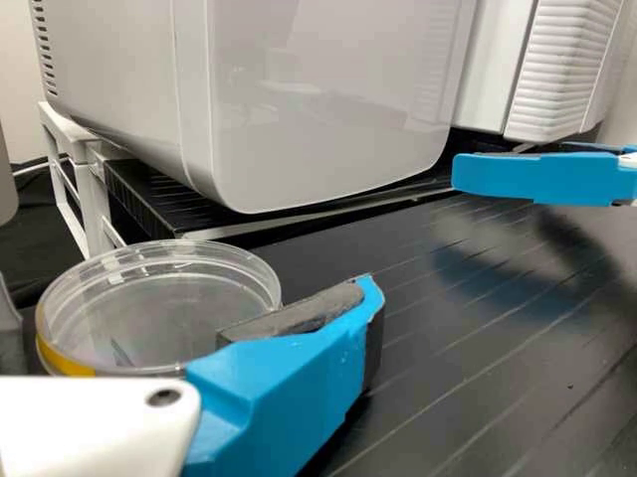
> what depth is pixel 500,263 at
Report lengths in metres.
0.273 m
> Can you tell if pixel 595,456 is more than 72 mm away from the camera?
yep
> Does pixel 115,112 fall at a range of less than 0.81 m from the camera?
yep
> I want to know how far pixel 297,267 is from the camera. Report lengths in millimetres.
253 mm
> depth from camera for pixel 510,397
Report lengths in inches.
6.6 in
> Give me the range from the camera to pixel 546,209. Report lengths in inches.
14.7 in
